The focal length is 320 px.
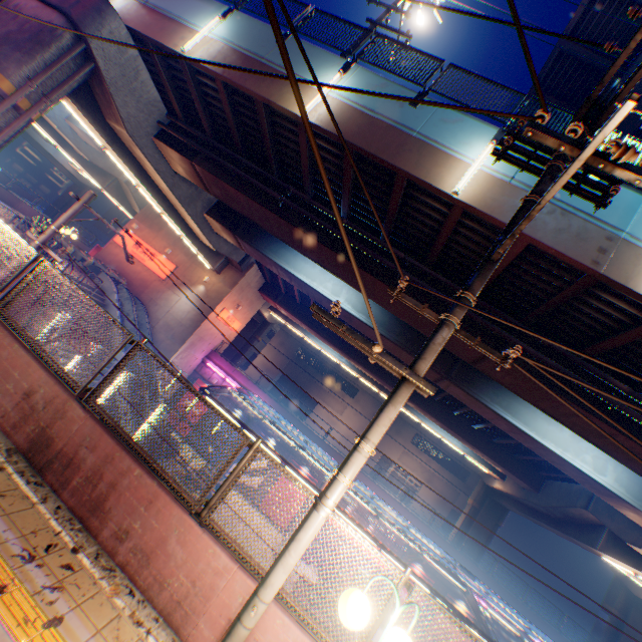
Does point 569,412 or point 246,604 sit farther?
point 569,412

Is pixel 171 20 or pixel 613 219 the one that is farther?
pixel 171 20

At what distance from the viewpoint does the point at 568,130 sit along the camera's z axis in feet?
9.31

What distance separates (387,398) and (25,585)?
4216 mm

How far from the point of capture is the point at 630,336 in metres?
8.06

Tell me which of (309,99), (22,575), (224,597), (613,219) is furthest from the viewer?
(309,99)

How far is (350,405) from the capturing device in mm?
46781

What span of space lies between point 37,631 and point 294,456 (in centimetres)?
2434

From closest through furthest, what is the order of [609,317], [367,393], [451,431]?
[609,317]
[451,431]
[367,393]

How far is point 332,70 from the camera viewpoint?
9.80 meters

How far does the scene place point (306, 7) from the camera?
34.9ft

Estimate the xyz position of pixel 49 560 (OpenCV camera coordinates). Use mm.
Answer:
(-3068, 2705, 3629)

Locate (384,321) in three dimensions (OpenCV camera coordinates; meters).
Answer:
(3.27, 0.03, 16.48)

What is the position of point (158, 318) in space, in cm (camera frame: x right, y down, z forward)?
(-1308, -20, 2592)

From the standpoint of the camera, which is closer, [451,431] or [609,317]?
[609,317]

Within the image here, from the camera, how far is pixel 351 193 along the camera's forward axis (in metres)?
11.0

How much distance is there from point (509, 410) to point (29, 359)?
16.8 m

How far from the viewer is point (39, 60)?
10.4 metres

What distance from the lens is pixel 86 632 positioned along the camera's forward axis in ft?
10.7

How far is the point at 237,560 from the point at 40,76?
49.3ft

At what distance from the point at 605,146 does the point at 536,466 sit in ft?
92.0

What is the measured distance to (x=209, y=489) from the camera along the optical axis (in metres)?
4.30

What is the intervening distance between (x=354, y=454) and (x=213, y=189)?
569 inches
